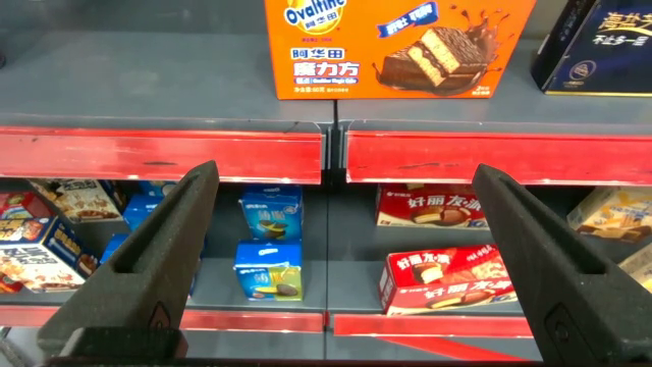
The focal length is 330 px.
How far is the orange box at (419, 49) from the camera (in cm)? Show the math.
True span ≈ 17.0 cm
Edge pixels: (271, 49), (512, 49)
Span in pixels = 512 - 271 = 241 px
Distance = focal length × true span / span in pixels = 330 × 17.0 / 241 = 23.3 cm
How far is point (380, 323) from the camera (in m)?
0.534
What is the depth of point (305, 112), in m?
0.259
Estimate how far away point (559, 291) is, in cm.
7.8
